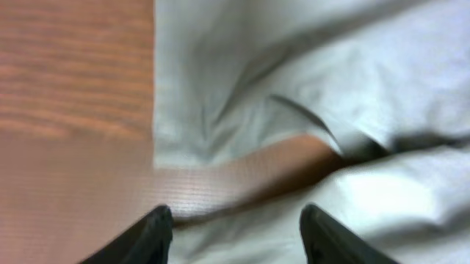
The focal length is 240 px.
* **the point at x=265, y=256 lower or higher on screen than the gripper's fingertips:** lower
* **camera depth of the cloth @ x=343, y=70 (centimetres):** 20
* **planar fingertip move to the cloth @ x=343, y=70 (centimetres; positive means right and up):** 9, 3
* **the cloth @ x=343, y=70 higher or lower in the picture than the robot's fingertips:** higher
